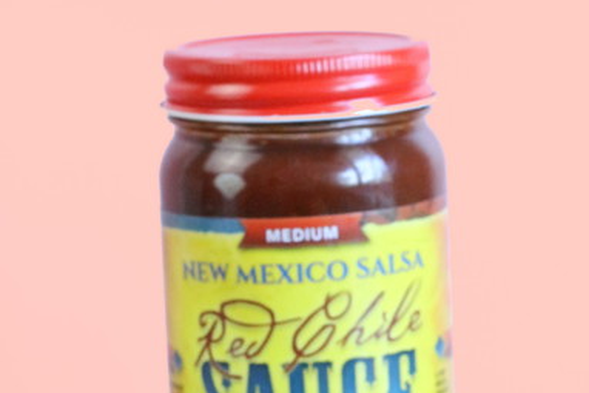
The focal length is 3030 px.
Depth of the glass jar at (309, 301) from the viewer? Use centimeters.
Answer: 80.4 cm
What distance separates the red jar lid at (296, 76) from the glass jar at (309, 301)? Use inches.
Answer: 2.5 in
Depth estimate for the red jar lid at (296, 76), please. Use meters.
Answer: 0.773 m
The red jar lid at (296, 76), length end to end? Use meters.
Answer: 0.067 m
